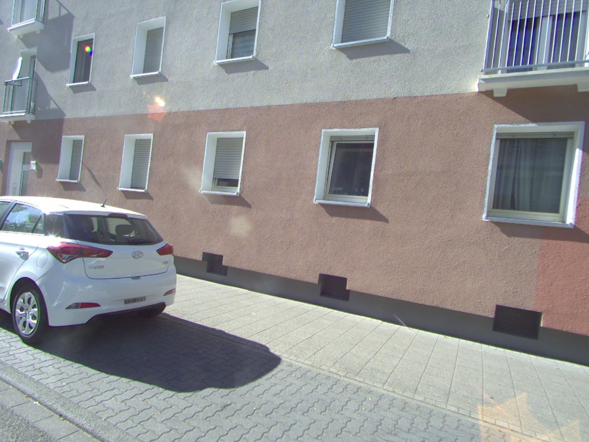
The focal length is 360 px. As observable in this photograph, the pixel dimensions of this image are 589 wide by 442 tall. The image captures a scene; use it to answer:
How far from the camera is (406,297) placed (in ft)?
19.7

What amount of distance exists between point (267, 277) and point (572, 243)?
5013 mm

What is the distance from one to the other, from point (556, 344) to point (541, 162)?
2.65 metres

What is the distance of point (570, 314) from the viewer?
5.05 m

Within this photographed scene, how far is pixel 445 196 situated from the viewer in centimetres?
589

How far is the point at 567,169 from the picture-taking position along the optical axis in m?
5.55

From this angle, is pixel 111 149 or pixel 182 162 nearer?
pixel 182 162

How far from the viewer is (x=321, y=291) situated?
6.96 m

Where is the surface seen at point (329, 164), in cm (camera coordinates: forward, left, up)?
(727, -68, 108)

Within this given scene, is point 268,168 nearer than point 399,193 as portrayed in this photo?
No

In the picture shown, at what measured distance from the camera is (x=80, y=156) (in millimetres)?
10831

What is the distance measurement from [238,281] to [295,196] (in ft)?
7.23

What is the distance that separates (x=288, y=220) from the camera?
7.13m

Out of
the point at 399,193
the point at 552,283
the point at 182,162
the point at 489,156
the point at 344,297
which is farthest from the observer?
the point at 182,162

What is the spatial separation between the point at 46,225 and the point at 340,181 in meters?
4.93

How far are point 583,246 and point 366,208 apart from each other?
3.05 metres

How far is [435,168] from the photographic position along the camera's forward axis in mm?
5971

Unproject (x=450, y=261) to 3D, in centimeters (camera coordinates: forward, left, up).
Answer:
(578, -245, -61)

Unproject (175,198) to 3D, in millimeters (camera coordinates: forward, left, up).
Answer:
(8548, 2822, 516)

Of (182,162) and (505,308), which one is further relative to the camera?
(182,162)

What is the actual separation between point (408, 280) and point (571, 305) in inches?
84.6

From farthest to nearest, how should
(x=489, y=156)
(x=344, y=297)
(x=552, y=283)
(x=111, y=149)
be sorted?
(x=111, y=149)
(x=344, y=297)
(x=489, y=156)
(x=552, y=283)

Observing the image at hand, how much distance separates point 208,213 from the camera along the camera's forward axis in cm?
801
